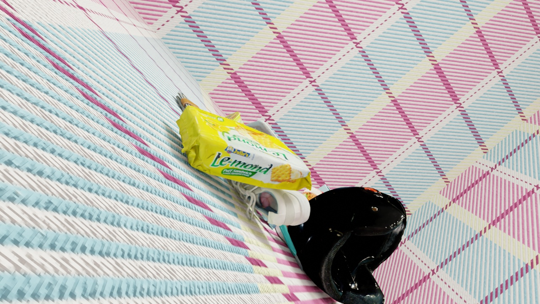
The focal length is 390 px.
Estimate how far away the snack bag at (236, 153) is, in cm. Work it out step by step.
Edges: (179, 132), (309, 177)
Physical size ~ 25.0 cm
Size in the image = sqrt((309 - 179)**2 + (177 - 132)**2) = 138 px
Depth = focal length * physical size / size in the image = 390 * 25.0 / 138 = 70.7 cm
